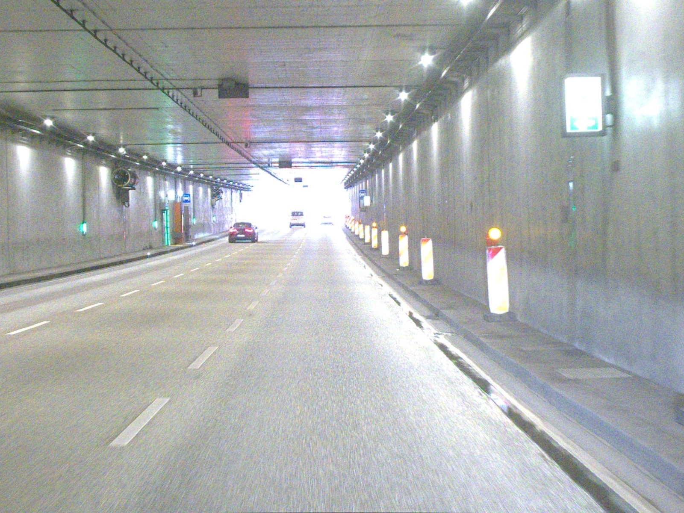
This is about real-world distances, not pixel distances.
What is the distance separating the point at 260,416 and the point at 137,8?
1257 cm

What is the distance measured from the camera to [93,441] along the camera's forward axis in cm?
1095

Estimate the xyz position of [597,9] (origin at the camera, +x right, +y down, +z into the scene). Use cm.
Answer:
(287, -277, 1648)

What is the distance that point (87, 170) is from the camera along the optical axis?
5597cm

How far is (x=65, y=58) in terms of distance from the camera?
30.4 metres

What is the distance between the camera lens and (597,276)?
16.9 metres

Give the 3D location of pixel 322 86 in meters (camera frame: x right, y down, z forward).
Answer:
(-0.49, -4.31, 37.35)

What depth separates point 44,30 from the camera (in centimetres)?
2609

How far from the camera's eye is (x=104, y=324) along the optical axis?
24.2 metres

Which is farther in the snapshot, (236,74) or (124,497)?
(236,74)

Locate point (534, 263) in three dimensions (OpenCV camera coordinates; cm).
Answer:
(294, 12, 2244)

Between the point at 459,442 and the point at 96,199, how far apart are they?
4825cm

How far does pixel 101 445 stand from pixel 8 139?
33.0 metres

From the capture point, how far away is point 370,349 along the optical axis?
19.6m

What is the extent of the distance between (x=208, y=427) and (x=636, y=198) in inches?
208

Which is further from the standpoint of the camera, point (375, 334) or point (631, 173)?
point (375, 334)

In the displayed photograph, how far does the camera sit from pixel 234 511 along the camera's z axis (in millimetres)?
8209

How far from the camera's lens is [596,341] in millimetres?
16718

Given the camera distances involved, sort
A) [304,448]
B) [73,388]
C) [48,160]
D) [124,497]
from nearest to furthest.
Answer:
[124,497] < [304,448] < [73,388] < [48,160]

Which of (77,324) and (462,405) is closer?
(462,405)

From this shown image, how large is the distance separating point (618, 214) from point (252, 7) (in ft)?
32.4

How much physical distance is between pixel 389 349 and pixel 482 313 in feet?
19.5

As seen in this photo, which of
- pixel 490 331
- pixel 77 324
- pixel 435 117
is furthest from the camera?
pixel 435 117
